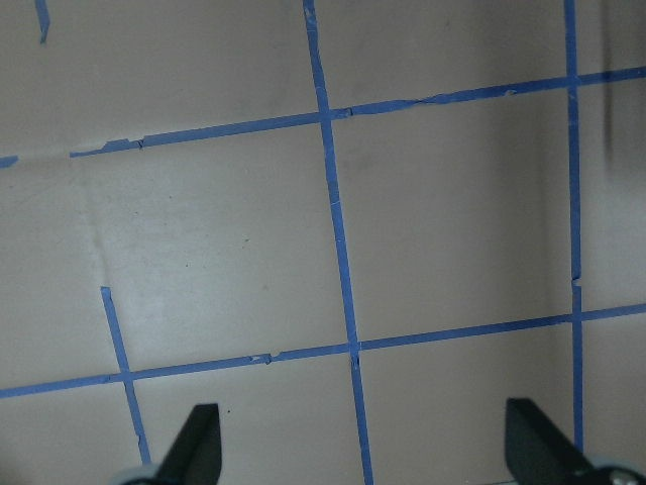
- Distance the end effector must still advance to draw level with the blue tape grid near <333, 202>? Give it in cm. Just the number.
= 31.7
- Which one, up or down in the camera frame, makes the tool point straight at the blue tape grid near <333, 202>?
= up
- By how much, and which way, is the blue tape grid near <333, 202> off to the side of the gripper? Give it in cm. Just the number. Use signs: + is right.
= -0.4
